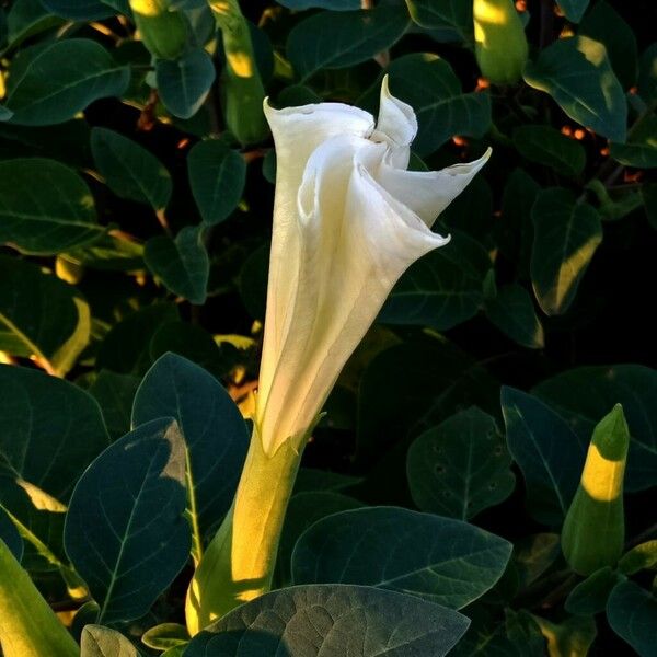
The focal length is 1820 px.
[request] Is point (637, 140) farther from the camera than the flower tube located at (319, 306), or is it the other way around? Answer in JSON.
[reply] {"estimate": "point (637, 140)"}
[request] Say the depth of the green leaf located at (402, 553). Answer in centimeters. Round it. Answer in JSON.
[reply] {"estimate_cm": 61}
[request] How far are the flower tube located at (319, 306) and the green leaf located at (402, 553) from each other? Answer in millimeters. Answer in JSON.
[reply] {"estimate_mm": 132}
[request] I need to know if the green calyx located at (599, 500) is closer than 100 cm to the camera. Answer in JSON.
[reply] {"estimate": true}
